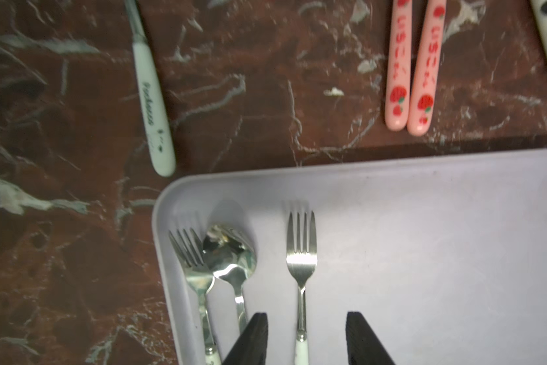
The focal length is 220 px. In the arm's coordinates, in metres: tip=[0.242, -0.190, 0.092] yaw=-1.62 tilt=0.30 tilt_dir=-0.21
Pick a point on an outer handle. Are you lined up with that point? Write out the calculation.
Outer handle: at (428, 60)
Spot straight below the gripper: (301, 247)
Offset right in the picture ≈ 0.083 m
Offset up in the picture ≈ 0.121 m
Picture right, in the arm's axes = (cos(yaw), sin(yaw)) = (cos(-1.62), sin(-1.62)) = (-0.049, -0.999)
Picture up, in the arm's axes = (-sin(yaw), cos(yaw)) = (0.999, -0.049)
Move = offset right × picture right + offset up × picture up = 0.083 × (-0.049, -0.999) + 0.121 × (0.999, -0.049) = (0.117, -0.089) m
New position = tip + move = (0.242, -0.190) + (0.117, -0.089) = (0.359, -0.279) m
Length of the move = √(0.117² + (-0.089)²) = 0.147 m
Lined up (within 0.02 m)? 0.147 ≥ 0.02, so no
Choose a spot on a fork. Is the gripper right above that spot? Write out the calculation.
Fork: at (301, 255)
Spot straight below the gripper: (301, 247)
Offset right in the picture ≈ 0.000 m
Offset up in the picture ≈ -0.006 m
Picture right, in the arm's axes = (cos(yaw), sin(yaw)) = (cos(-1.62), sin(-1.62)) = (-0.049, -0.999)
Picture up, in the arm's axes = (-sin(yaw), cos(yaw)) = (0.999, -0.049)
Move = offset right × picture right + offset up × picture up = 0.000 × (-0.049, -0.999) + (-0.006) × (0.999, -0.049) = (-0.006, 0.000) m
New position = tip + move = (0.242, -0.190) + (-0.006, 0.000) = (0.236, -0.190) m
Length of the move = √((-0.006)² + 0.000²) = 0.006 m
Lined up (within 0.02 m)? 0.006 < 0.02, so yes
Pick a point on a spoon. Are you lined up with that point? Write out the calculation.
Spoon: at (229, 256)
Spot straight below the gripper: (301, 247)
Offset right in the picture ≈ -0.052 m
Offset up in the picture ≈ -0.001 m
Picture right, in the arm's axes = (cos(yaw), sin(yaw)) = (cos(-1.62), sin(-1.62)) = (-0.049, -0.999)
Picture up, in the arm's axes = (-sin(yaw), cos(yaw)) = (0.999, -0.049)
Move = offset right × picture right + offset up × picture up = -0.052 × (-0.049, -0.999) + (-0.001) × (0.999, -0.049) = (0.002, 0.052) m
New position = tip + move = (0.242, -0.190) + (0.002, 0.052) = (0.244, -0.138) m
Length of the move = √(0.002² + 0.052²) = 0.052 m
Lined up (within 0.02 m)? 0.052 ≥ 0.02, so no
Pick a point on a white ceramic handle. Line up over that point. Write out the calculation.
White ceramic handle: at (152, 103)
Spot straight below the gripper: (301, 247)
Offset right in the picture ≈ -0.096 m
Offset up in the picture ≈ 0.097 m
Picture right, in the arm's axes = (cos(yaw), sin(yaw)) = (cos(-1.62), sin(-1.62)) = (-0.049, -0.999)
Picture up, in the arm's axes = (-sin(yaw), cos(yaw)) = (0.999, -0.049)
Move = offset right × picture right + offset up × picture up = -0.096 × (-0.049, -0.999) + 0.097 × (0.999, -0.049) = (0.102, 0.091) m
New position = tip + move = (0.242, -0.190) + (0.102, 0.091) = (0.344, -0.099) m
Length of the move = √(0.102² + 0.091²) = 0.137 m
Lined up before moving (within 0.02 m)? 0.137 ≥ 0.02, so no
